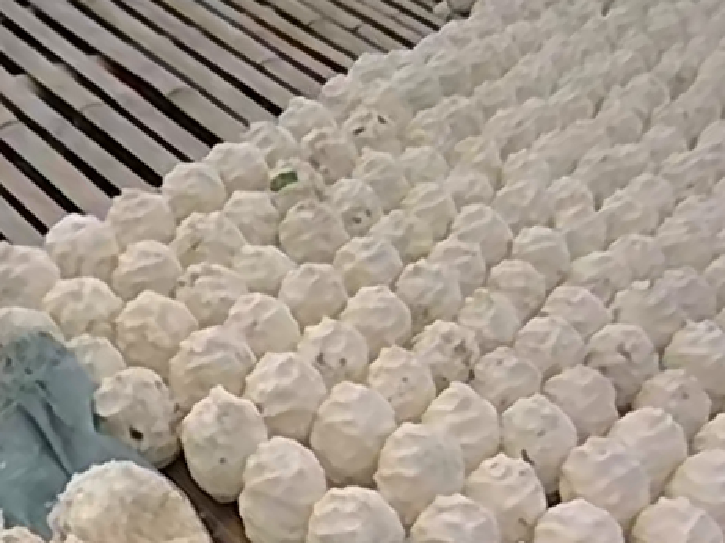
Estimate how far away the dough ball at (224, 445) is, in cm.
95.9
